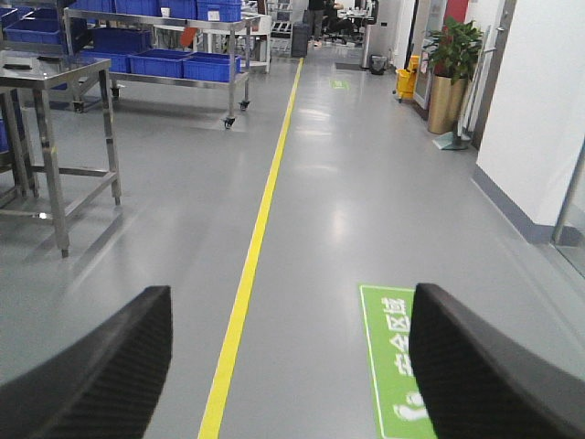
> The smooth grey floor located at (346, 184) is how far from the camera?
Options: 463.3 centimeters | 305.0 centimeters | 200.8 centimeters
305.0 centimeters
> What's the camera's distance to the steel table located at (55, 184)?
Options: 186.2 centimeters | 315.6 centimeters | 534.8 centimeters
186.2 centimeters
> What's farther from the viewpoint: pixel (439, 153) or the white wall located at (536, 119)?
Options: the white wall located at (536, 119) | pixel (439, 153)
pixel (439, 153)
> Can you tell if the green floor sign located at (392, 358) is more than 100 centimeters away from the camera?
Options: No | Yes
Yes
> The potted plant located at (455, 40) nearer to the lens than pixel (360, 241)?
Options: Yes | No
No
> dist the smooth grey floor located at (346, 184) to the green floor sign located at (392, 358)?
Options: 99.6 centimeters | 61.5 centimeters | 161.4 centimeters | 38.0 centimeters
161.4 centimeters
